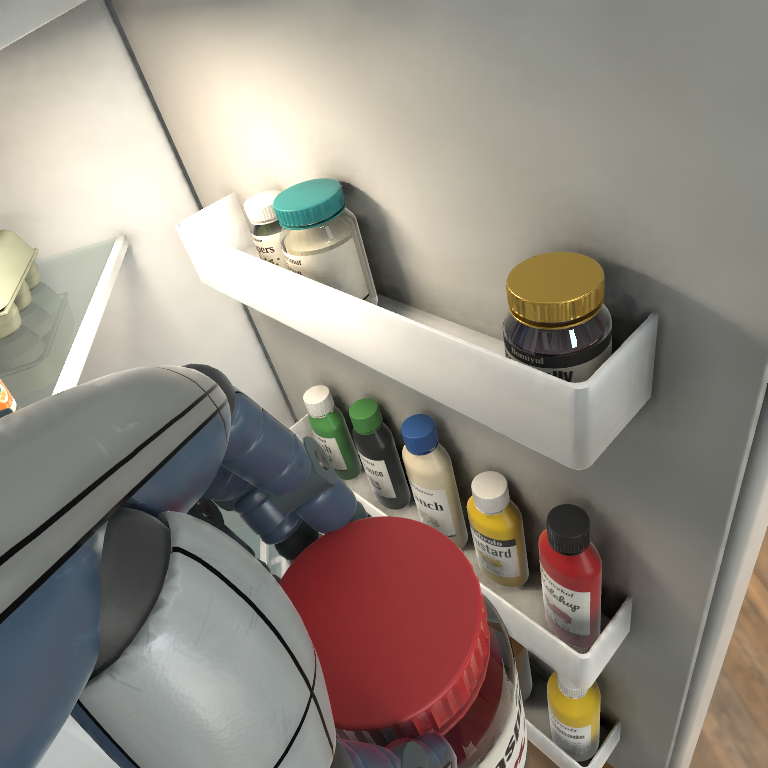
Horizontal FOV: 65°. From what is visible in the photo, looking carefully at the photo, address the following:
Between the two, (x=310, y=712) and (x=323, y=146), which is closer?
(x=310, y=712)

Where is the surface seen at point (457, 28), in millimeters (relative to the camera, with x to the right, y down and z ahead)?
(43, -207, 347)

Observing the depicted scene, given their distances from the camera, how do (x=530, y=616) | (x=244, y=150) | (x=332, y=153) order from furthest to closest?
(x=530, y=616), (x=244, y=150), (x=332, y=153)

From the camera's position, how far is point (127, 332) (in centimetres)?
87.7

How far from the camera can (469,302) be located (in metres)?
0.49

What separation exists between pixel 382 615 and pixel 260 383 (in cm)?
85.3

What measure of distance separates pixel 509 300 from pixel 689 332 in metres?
0.11

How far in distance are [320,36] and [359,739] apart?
44.7 cm

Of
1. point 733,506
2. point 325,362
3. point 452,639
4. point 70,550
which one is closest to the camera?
point 70,550

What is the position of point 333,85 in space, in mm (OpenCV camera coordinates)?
(-38, -226, 454)

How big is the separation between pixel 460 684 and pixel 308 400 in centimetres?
66.7

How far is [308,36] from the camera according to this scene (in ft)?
1.45

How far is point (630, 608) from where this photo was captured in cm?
59.2

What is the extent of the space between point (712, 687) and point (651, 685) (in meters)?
0.08

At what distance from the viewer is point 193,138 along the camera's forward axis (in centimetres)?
67.5

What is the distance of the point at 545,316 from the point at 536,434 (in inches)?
3.27

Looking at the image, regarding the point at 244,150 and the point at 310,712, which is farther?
the point at 244,150

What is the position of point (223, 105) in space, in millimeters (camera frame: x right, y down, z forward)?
(-157, -273, 586)

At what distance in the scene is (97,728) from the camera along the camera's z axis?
7.4cm

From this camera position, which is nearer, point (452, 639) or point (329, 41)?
point (452, 639)

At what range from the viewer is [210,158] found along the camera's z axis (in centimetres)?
67.4

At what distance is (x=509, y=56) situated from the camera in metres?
0.33

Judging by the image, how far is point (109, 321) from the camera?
861 millimetres
